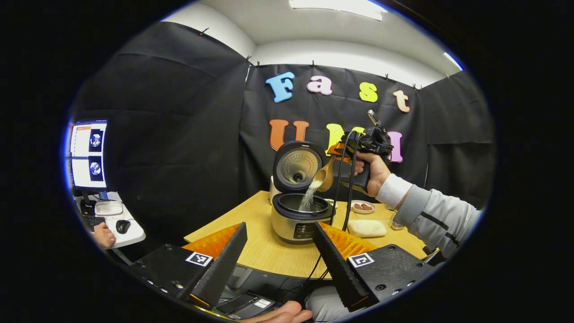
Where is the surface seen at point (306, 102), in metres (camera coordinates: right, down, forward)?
(0.168, -0.584, 1.111)

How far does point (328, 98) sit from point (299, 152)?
843mm

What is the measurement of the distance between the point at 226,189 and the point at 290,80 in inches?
48.12

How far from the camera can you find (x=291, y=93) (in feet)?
3.67

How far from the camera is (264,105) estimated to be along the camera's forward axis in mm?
1149

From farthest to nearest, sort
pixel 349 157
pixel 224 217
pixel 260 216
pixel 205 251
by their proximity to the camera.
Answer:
pixel 260 216 > pixel 224 217 > pixel 349 157 > pixel 205 251

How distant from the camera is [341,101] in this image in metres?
1.07

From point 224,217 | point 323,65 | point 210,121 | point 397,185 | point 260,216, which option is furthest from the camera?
point 323,65

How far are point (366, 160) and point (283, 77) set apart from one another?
1.22 meters

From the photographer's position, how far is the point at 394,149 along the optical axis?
3.169 ft

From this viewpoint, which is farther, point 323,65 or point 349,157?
point 323,65

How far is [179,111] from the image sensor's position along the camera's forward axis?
65.2cm

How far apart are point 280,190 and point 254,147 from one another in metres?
0.65

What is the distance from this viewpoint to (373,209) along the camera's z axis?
756 millimetres

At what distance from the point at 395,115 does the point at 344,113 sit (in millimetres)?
529

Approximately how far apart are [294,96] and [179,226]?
1472 mm

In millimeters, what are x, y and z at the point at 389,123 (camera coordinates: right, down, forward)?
(914, -397, 984)

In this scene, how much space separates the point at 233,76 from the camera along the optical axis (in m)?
0.96

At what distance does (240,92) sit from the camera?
107.2 cm

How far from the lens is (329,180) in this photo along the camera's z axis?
41.8 cm

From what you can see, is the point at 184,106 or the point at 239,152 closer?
the point at 184,106

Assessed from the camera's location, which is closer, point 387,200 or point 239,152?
point 387,200

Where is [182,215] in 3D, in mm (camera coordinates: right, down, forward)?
(-707, 404, 711)
